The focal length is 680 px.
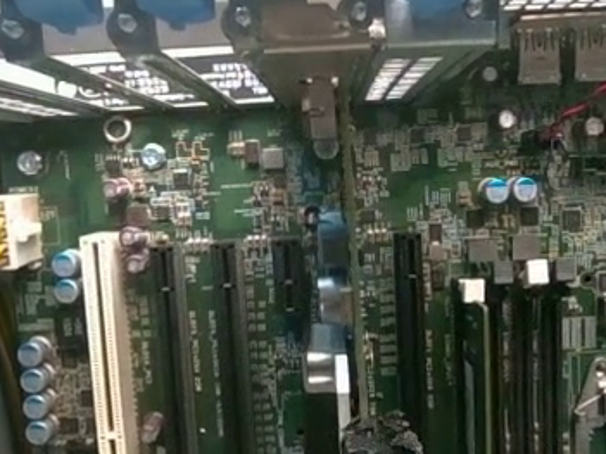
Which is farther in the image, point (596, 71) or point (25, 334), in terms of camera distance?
point (25, 334)

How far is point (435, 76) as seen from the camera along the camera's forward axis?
0.168 metres

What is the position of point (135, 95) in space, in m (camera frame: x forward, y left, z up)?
(0.196, 0.047, 0.037)

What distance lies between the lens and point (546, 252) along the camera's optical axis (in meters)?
0.230

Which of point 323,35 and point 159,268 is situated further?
point 159,268

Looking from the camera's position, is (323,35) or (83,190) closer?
(323,35)

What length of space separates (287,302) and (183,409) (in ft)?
0.168

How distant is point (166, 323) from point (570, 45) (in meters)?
0.161

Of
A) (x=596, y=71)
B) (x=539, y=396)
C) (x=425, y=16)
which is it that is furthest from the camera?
(x=539, y=396)

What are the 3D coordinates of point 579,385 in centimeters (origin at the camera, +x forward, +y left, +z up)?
(23.3, -9.8, -5.6)

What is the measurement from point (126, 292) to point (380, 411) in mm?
97

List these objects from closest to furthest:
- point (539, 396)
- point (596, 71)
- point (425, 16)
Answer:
point (425, 16)
point (596, 71)
point (539, 396)

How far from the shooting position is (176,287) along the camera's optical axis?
0.227 m

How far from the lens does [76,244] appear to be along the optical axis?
236mm

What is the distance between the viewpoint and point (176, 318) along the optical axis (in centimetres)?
22.9

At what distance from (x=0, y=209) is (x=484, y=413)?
16.9 cm

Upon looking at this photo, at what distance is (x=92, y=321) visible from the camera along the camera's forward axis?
22.6 centimetres

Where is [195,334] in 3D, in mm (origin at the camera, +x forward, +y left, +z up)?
(237, 37, -37)

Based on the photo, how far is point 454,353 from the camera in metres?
0.233

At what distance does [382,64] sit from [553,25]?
0.088 metres

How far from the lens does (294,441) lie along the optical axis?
239 millimetres

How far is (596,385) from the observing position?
23.2 centimetres

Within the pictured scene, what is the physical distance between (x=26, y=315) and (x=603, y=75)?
20.8cm
